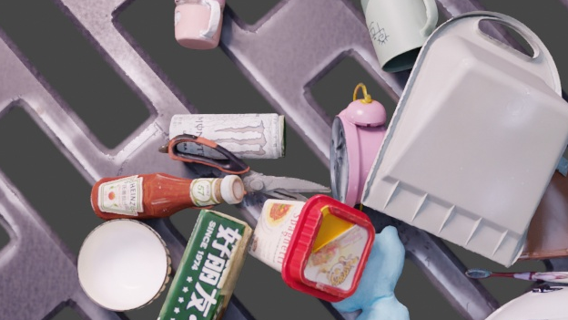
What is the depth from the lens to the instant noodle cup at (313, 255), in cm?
102.6
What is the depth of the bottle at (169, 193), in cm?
104.3
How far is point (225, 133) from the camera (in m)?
1.051
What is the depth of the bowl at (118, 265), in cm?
107.2
